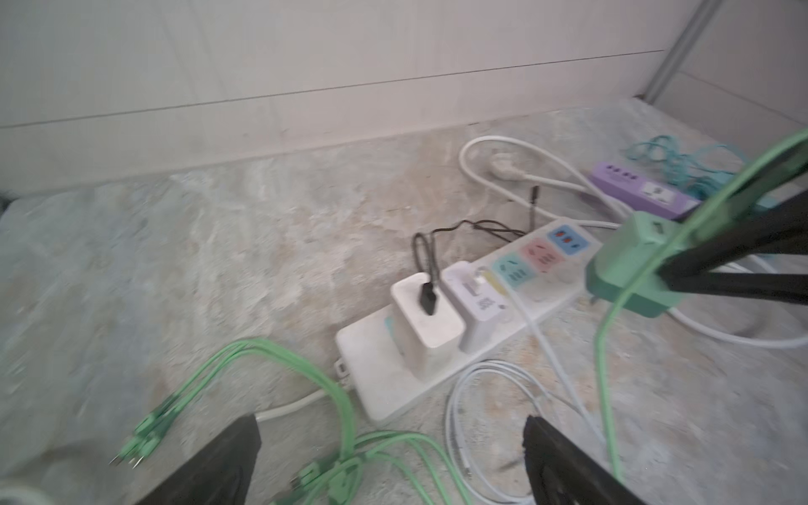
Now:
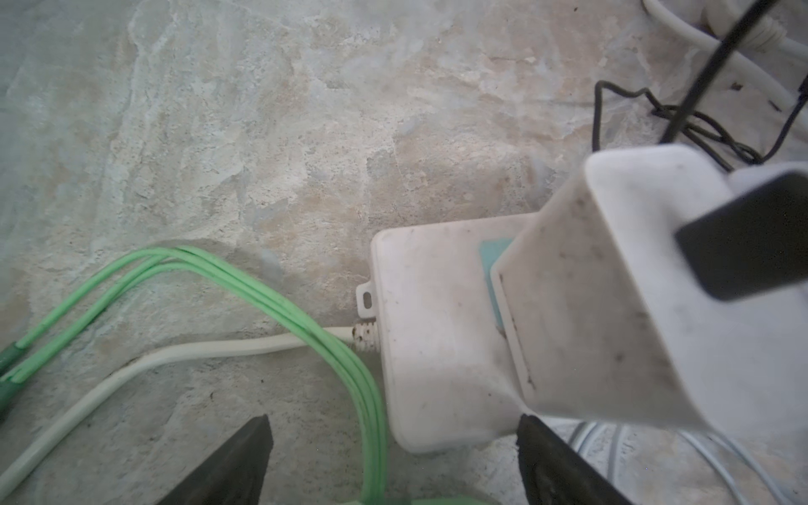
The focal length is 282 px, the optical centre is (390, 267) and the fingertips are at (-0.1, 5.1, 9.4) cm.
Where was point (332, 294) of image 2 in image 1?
[323, 343]
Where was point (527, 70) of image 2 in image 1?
[407, 213]
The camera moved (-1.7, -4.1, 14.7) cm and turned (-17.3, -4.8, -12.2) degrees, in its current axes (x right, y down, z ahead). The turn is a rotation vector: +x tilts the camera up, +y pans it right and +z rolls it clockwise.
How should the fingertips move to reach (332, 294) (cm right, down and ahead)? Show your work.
In image 1: (323, 343)
Lens distortion: small, but non-square pixels can throw off triangulation
Estimated depth ~ 13.8 cm
Right of the camera = (x - centre x) * depth / focal length = (332 - 390) * 13.8 / 282 = -2.8 cm
Down from the camera = (y - centre y) * depth / focal length = (294 - 267) * 13.8 / 282 = 1.3 cm
Offset = (right, down, depth) - fingertips = (-2.8, 1.3, 13.8) - (-0.1, 5.1, 9.4) = (-2.7, -3.8, 4.4) cm
Between the fingers? no
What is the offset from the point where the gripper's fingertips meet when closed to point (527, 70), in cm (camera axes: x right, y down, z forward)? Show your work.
In image 1: (407, 213)
Lens distortion: small
Without the rotation = (407, 213) rotated by (17.3, 4.8, 12.2) degrees = (456, 124)
Parallax in x = 456 - 527 = -71 px
Pixels from centre = 456 - 390 = 66 px
Depth = (focal length * move right - pixels from centre * move ahead) / parallax = (282 * (-1.7) - 66 * 14.7) / (-71) = (-479.4 - 970.2) / (-71) = -1449.6 / (-71) = 20.4 cm
Right of the camera ~ 9.9 cm
Down from the camera ~ -13.4 cm
Offset = (right, down, depth) - fingertips = (9.9, -13.4, 20.4) - (-0.1, 5.1, 9.4) = (10.0, -18.5, 11.0) cm
Between the fingers? no
